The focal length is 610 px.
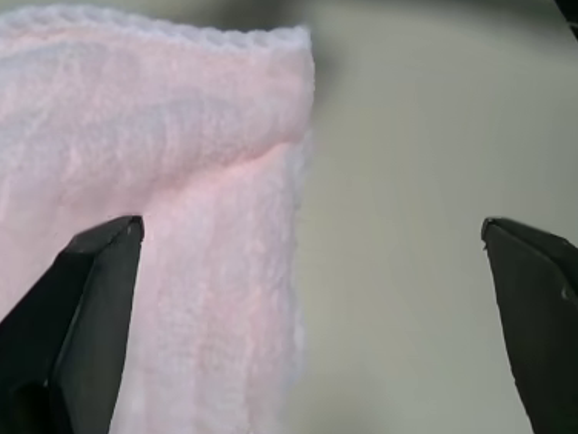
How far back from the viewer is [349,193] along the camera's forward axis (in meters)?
0.261

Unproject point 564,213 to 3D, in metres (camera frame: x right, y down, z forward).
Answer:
(0.115, -0.002, 0.258)

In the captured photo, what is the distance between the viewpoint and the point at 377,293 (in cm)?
22.6

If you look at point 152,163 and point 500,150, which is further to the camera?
point 500,150

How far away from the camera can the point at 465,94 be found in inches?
12.43

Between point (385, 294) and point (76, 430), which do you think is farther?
point (385, 294)

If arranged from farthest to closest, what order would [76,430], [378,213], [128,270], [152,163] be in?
[378,213] → [152,163] → [128,270] → [76,430]

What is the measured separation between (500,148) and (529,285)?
194mm

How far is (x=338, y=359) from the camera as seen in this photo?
0.678 ft

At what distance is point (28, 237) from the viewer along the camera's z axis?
0.533 ft

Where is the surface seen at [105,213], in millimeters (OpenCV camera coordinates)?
(-55, -1, 177)

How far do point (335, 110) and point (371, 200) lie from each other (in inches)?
2.53

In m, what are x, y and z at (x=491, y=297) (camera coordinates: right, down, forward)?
(0.073, 0.029, 0.227)

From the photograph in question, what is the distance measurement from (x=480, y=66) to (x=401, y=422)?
0.215m

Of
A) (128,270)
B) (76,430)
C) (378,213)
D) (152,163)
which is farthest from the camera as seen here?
(378,213)

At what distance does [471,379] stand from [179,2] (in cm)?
28.8

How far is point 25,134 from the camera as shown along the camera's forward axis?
173mm

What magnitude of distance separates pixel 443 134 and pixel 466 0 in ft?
0.477

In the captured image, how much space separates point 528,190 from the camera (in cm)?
26.7

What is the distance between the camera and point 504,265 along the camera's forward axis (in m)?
0.117

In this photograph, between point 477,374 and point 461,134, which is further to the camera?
point 461,134

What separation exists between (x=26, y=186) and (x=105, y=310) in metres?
0.082

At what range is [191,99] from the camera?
20.2cm
